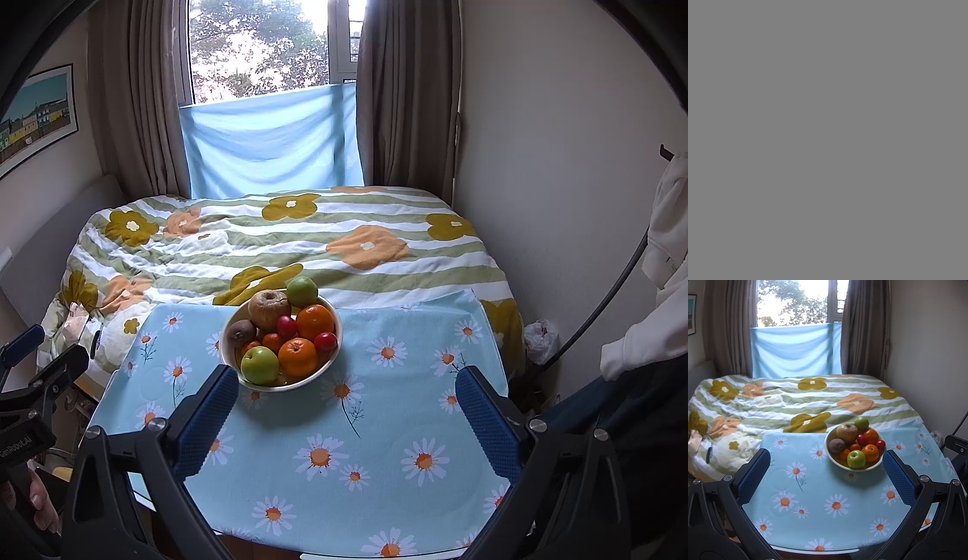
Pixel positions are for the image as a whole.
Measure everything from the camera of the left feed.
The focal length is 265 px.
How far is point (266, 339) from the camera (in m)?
0.39
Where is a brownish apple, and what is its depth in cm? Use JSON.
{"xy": [270, 308], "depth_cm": 39.7}
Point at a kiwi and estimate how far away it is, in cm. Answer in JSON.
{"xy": [241, 333], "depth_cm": 37.7}
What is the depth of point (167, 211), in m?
1.21
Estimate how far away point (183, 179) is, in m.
1.36
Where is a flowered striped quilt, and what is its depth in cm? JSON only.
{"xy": [280, 241], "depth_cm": 99.2}
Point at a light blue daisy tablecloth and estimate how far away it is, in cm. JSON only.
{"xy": [387, 430], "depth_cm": 31.8}
